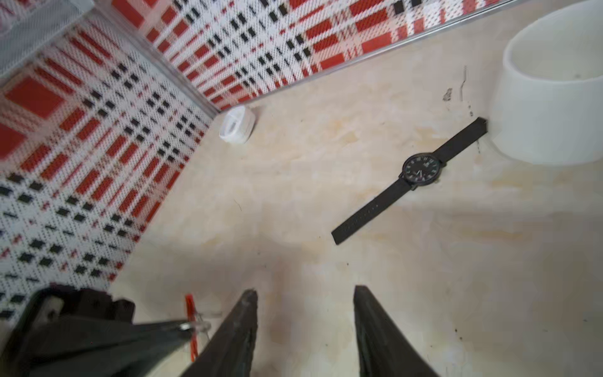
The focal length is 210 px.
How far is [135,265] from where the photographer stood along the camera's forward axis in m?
0.543

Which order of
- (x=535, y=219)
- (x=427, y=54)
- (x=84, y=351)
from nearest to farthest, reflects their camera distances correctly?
(x=84, y=351) → (x=535, y=219) → (x=427, y=54)

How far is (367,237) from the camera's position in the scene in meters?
0.250

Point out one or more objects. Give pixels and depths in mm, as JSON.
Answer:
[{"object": "white mug", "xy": [551, 108], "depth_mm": 152}, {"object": "black wristwatch", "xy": [421, 170], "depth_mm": 248}]

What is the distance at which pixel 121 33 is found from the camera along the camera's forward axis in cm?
62.5

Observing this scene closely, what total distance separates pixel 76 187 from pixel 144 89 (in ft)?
1.090

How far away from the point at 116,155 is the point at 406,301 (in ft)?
2.633

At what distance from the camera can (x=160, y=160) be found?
0.714 meters

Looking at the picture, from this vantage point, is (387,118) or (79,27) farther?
(79,27)

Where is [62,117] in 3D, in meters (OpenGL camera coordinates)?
(-0.623, 0.160, -0.541)

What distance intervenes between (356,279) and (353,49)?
0.487 metres

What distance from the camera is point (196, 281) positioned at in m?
0.380

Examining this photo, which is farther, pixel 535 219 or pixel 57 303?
pixel 535 219

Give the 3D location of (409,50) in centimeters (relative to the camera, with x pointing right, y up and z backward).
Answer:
(18.7, 22.4, -37.9)

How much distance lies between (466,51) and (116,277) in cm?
89.0

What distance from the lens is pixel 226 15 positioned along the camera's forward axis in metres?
0.528

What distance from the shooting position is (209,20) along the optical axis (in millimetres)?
551

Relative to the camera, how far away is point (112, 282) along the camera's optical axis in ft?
2.020
